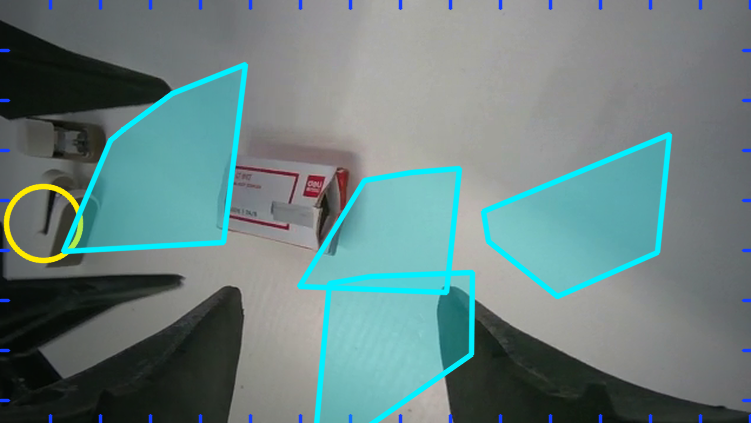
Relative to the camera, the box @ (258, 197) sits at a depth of 24.2 centimeters.
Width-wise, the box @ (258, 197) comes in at 3.7 centimeters.
